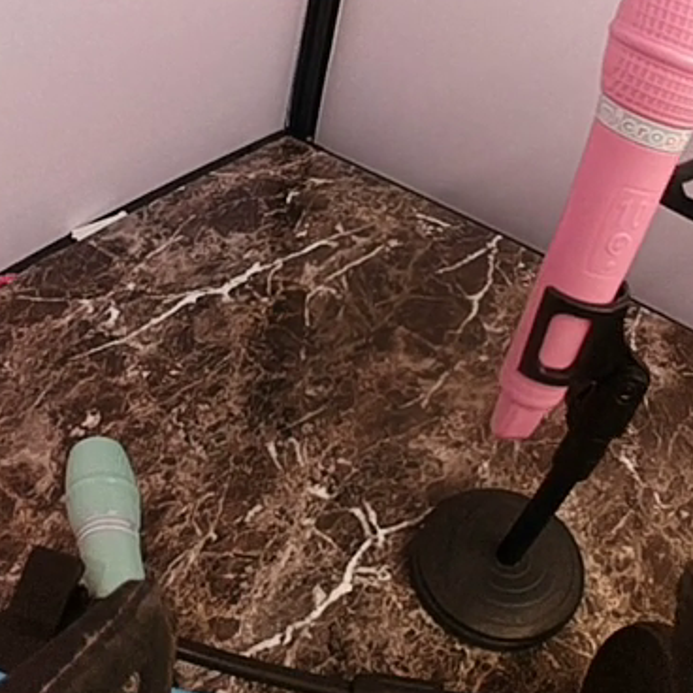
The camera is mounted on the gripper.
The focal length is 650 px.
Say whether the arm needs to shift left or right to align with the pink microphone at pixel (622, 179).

Right

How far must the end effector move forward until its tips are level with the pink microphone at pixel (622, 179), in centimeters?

15.1 cm

